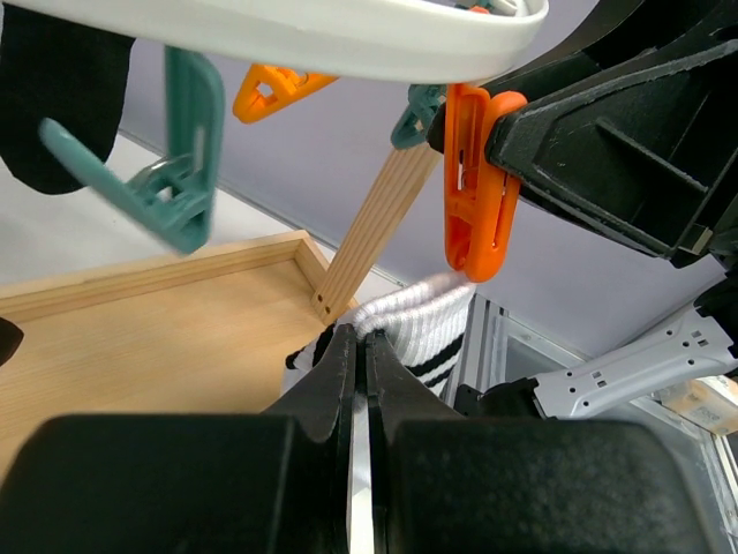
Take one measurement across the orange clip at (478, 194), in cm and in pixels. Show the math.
Actual size: about 5.7 cm
Edge pixels: (472, 280), (487, 93)
Size in pixels = sqrt((487 - 472)^2 + (280 - 93)^2) = 188 px
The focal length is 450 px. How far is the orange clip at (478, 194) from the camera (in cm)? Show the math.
Depth = focal length * actual size / size in pixels = 450 * 5.7 / 188 = 13.6 cm
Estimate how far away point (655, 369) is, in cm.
45.2
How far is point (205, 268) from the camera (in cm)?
57.8
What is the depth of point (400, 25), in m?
0.097
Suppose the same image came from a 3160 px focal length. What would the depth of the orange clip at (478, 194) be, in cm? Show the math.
Depth = focal length * actual size / size in pixels = 3160 * 5.7 / 188 = 95.8 cm
